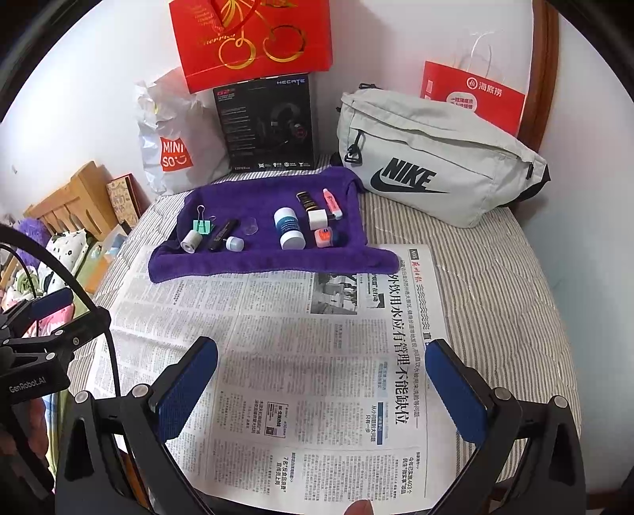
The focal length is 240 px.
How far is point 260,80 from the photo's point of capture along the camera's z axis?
369 mm

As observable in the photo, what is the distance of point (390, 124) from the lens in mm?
366

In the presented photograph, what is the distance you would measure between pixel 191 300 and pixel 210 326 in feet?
0.212

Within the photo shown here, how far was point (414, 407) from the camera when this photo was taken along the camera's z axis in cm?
22.6

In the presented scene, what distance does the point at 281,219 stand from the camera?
1.216 feet

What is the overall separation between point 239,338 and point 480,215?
0.439 meters

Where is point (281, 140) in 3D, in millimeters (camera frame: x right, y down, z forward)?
(-92, -286, 484)

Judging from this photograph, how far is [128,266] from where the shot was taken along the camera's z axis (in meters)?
0.388

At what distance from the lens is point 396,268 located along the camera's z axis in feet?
1.103

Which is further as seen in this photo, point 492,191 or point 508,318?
point 492,191

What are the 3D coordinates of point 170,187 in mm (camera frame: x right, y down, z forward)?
(-384, -206, 504)

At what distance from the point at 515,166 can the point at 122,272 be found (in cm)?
76.5

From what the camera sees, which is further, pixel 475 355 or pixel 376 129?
pixel 376 129

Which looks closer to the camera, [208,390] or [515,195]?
[208,390]

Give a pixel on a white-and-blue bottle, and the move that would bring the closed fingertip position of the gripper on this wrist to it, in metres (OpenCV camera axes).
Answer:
(288, 229), offset (-0.051, -0.096, 0.226)

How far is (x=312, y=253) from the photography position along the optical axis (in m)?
0.327

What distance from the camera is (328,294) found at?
32.9 cm

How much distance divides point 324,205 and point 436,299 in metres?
0.258

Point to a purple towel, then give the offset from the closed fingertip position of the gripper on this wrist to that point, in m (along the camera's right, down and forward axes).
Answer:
(254, 262), offset (-0.098, -0.047, 0.209)
